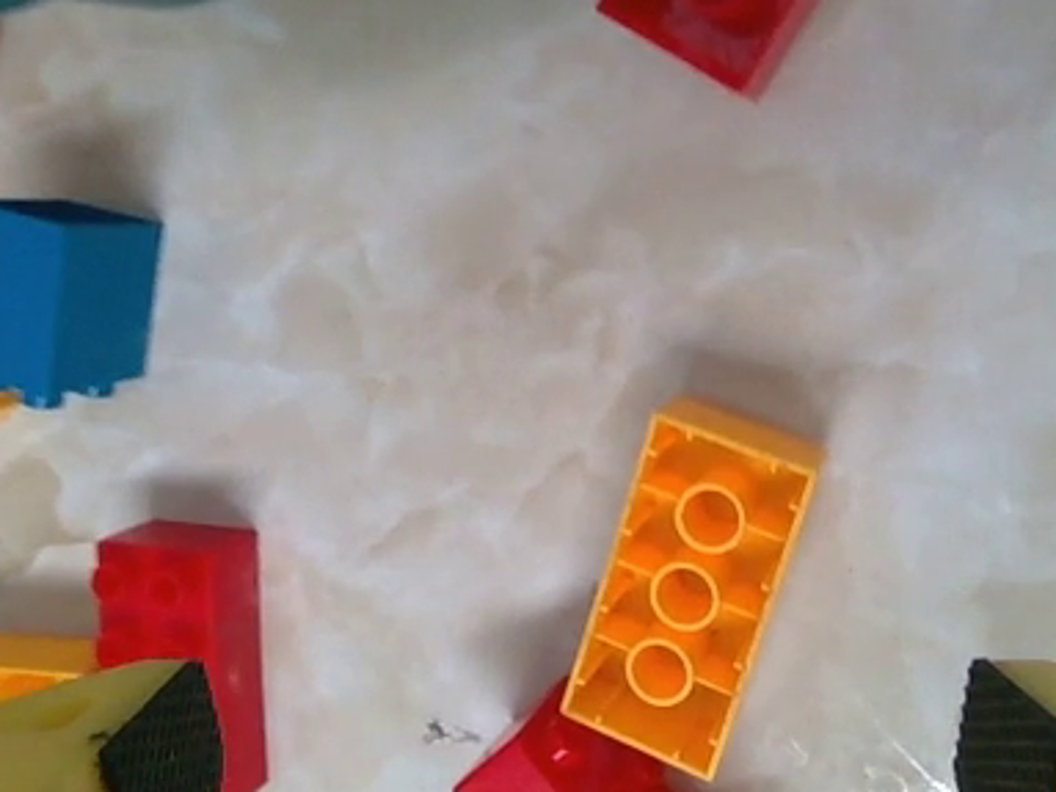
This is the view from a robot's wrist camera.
Q1. Along whichever side is longest, how long is the orange brick located at column 690, row 589? Answer in millimetres. Roughly is fine.
A1. 66 mm.

Q2. How wide do my fingers need to spread to hold the orange brick located at column 690, row 589? Answer in millimetres. Roughly is fine.
A2. 31 mm.

Q3. Depth reading at the orange brick located at column 690, row 589? Answer in millimetres. Roughly is fine.
A3. 206 mm.

